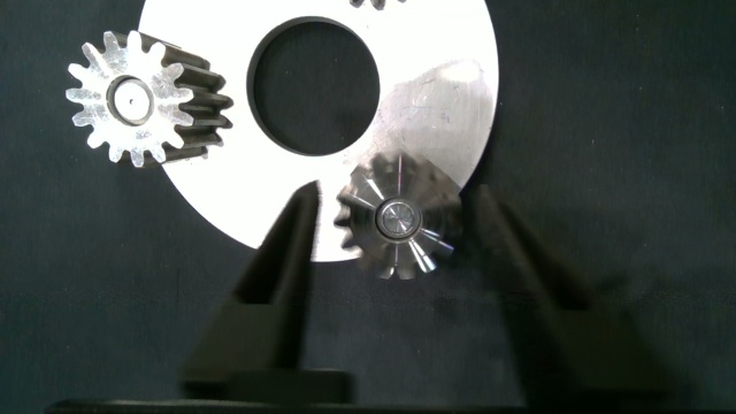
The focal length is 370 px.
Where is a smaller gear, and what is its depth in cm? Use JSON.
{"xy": [399, 199], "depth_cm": 11.3}
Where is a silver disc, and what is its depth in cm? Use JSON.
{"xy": [428, 38], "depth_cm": 13.8}
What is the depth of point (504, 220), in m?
0.111
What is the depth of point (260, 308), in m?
0.077
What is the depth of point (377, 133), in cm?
14.6
